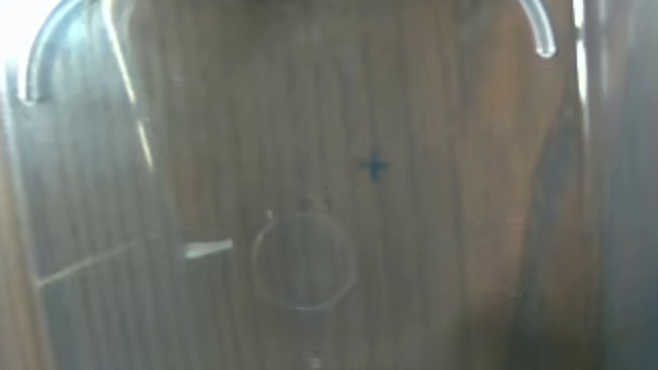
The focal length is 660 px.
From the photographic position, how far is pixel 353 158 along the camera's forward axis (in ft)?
0.430

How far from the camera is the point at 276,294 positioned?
13.6 cm

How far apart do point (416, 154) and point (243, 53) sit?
0.039m

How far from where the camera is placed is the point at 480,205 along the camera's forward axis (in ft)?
0.434

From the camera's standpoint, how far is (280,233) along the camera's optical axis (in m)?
0.134

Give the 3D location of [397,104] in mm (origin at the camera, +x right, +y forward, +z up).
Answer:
(14, 129, 16)

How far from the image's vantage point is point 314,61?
0.127 meters

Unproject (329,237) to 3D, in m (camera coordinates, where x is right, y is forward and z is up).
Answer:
(0.000, 0.134, -0.011)

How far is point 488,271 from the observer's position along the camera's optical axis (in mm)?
135

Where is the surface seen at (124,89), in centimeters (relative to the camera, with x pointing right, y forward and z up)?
(-3.9, 12.9, 1.8)

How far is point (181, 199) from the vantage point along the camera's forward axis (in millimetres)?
133

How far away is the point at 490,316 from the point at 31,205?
97mm

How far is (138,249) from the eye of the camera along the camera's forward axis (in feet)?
0.443

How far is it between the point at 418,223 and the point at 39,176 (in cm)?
7.6

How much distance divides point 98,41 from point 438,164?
0.070m

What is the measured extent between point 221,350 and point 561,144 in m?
0.082

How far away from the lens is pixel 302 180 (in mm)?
132

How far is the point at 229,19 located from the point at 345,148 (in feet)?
0.109
